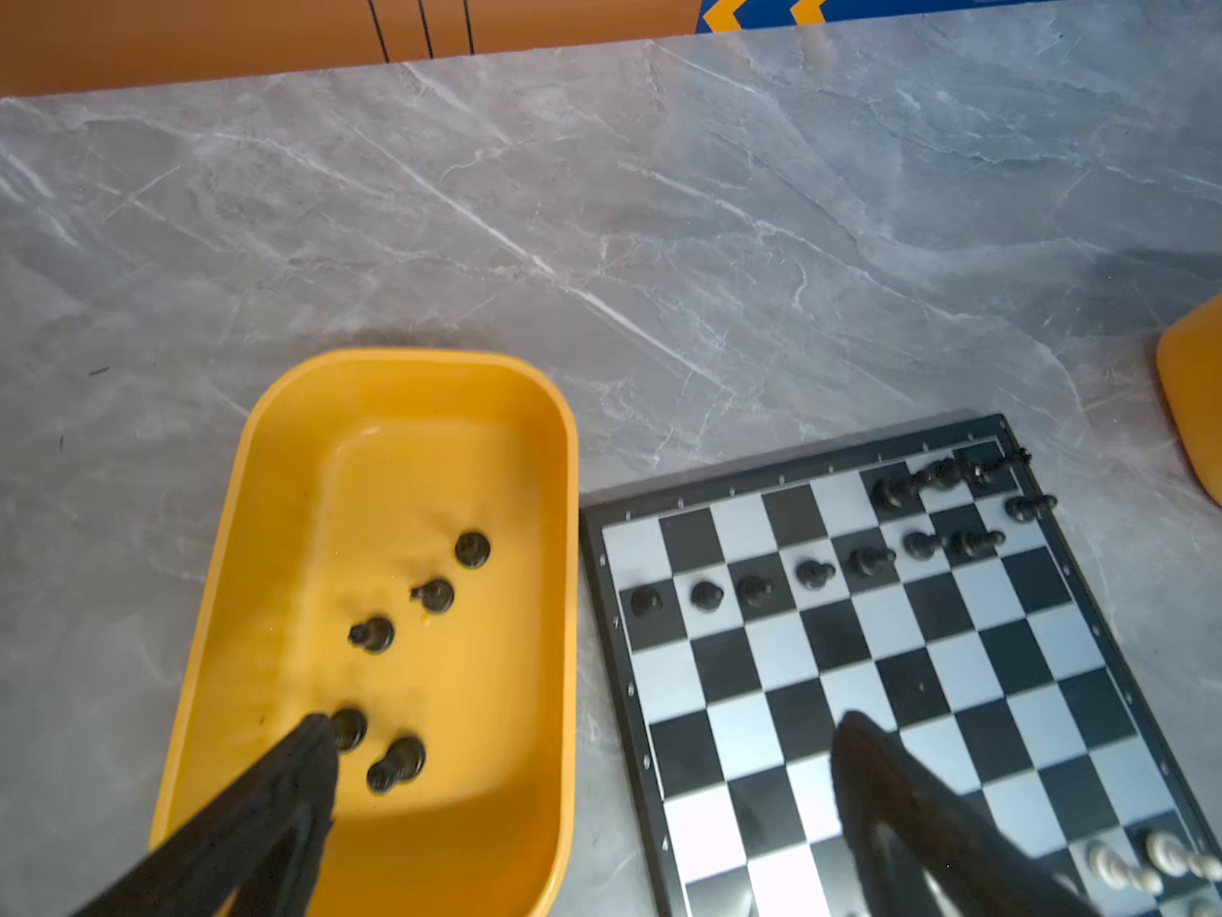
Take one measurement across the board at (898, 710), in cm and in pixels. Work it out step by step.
True span: about 27.9 cm
Endpoints: (629, 768), (1123, 663)
Span in pixels = sqrt((1123 - 629)^2 + (768 - 663)^2) = 505 px
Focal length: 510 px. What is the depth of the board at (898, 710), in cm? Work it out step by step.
Depth = focal length * true span / span in pixels = 510 * 27.9 / 505 = 28.2 cm
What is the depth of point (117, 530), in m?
0.30
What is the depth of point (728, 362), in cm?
35.0
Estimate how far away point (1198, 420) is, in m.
0.33
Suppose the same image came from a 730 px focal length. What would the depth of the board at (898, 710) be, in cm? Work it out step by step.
Depth = focal length * true span / span in pixels = 730 * 27.9 / 505 = 40.3 cm
